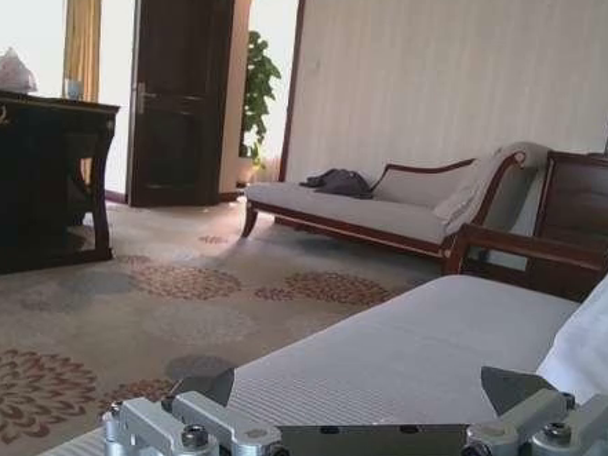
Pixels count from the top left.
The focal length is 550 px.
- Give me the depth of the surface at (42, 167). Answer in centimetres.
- 294.0 centimetres
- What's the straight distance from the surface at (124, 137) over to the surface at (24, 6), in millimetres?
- 1299 millimetres
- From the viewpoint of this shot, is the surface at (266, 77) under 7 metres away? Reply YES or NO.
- YES
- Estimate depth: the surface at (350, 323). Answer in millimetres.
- 1117 millimetres
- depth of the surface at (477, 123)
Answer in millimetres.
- 3649 millimetres
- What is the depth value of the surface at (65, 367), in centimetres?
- 172.3 centimetres
